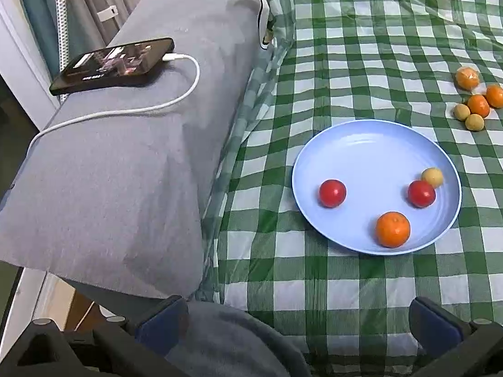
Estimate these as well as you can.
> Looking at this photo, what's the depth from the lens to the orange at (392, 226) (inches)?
Maybe 13 inches.
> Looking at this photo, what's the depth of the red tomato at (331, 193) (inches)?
Maybe 15 inches.
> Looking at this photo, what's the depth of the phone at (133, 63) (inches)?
Maybe 12 inches.
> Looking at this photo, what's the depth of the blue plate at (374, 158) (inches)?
Maybe 16 inches.
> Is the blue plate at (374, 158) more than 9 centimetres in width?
yes
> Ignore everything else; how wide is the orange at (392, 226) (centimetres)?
Roughly 4 centimetres.
